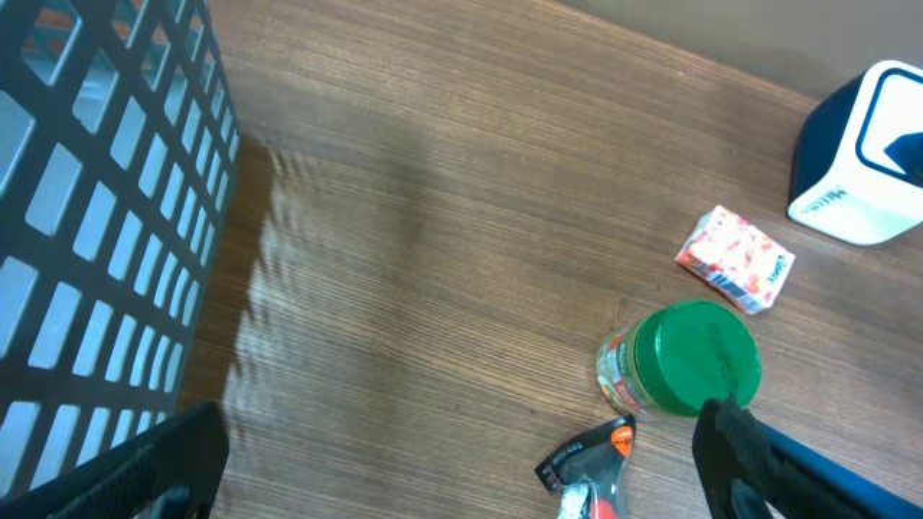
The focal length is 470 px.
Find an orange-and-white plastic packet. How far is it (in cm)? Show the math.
Location: (729, 253)
Edge pixels: (696, 230), (778, 290)
Apparent span = √((778 - 696)² + (290 - 230)²) = 102 px
True span ≈ 7.6 cm
Depth = focal length · true span / apparent span = 470 · 7.6 / 102 = 35.0 cm
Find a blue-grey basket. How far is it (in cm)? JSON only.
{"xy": [120, 137], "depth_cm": 16.9}
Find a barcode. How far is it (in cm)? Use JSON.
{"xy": [716, 280], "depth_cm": 36.7}
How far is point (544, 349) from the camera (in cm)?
34.0
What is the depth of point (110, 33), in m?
0.155
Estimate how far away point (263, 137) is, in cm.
36.7
